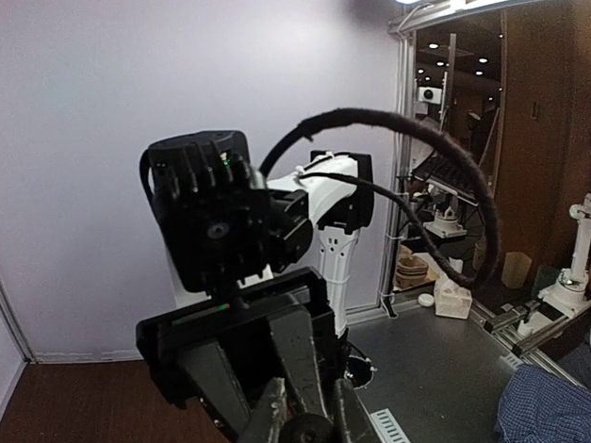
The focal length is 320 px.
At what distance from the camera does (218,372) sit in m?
0.12

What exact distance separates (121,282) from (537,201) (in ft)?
9.27

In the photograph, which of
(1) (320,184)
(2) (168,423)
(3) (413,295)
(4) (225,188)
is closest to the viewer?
(4) (225,188)

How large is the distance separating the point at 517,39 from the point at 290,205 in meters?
3.00

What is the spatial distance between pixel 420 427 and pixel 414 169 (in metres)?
0.56

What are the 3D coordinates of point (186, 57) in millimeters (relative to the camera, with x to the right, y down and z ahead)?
(-213, -318, 534)

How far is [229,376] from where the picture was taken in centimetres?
11.5

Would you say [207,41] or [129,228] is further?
[129,228]

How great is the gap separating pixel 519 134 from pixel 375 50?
239.3 cm

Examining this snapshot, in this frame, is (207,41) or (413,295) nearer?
(207,41)

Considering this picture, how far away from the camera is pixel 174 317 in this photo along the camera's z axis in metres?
0.14

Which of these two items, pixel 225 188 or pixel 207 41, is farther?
pixel 207 41

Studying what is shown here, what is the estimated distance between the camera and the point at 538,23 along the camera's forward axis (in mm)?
1716

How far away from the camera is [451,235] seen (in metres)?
1.25

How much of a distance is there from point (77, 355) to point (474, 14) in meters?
1.11

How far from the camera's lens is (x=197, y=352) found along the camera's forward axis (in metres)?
0.12

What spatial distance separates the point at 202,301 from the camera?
0.15m

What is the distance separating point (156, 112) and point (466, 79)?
379.3 cm

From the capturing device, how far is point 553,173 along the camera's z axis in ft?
6.30

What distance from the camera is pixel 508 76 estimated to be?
85.58 inches

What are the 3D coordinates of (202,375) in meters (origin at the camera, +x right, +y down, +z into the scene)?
(-0.039, 0.062, 0.115)

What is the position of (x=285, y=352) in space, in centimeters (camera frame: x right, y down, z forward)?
(-0.5, 5.4, 12.4)

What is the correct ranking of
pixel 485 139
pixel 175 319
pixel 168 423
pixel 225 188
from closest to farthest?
pixel 225 188, pixel 175 319, pixel 168 423, pixel 485 139
